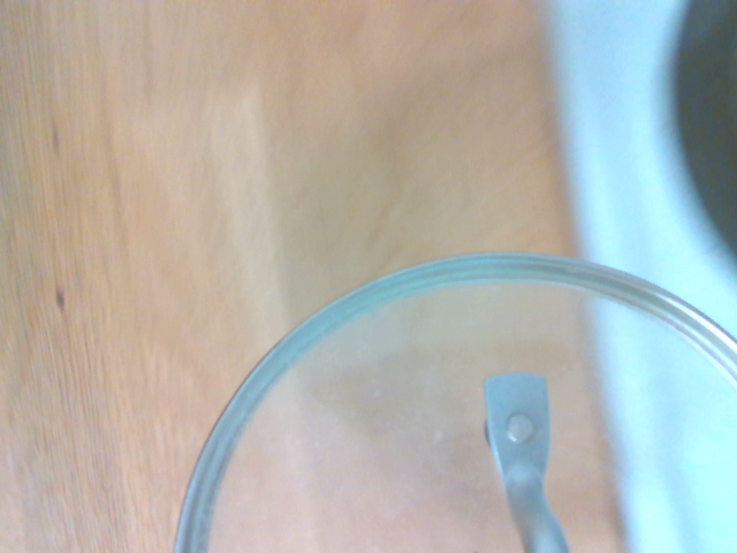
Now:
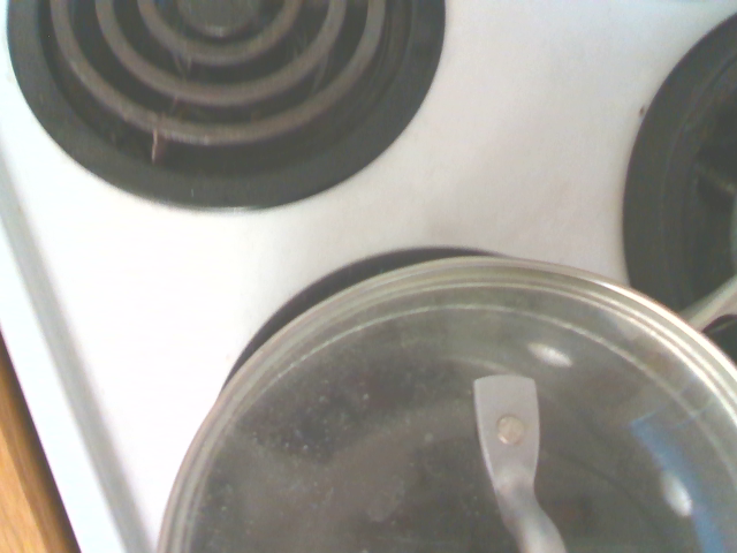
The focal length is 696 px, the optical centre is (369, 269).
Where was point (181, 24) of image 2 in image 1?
out of view
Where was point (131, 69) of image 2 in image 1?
out of view
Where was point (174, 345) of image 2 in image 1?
out of view
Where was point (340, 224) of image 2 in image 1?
out of view
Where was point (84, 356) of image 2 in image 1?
[715, 503]
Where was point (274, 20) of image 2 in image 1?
out of view
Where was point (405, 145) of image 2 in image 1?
out of view
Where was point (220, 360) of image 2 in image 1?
out of view
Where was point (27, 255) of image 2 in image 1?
[663, 370]
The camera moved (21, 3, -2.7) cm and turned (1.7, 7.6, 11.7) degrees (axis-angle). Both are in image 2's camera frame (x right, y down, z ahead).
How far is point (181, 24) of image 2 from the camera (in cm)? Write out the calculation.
Match in image 1: out of view, so can't triangulate
Depth by eye ≈ 28.8 cm
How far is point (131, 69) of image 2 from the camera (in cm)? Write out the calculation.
Match in image 1: out of view, so can't triangulate
Depth by eye ≈ 28.1 cm
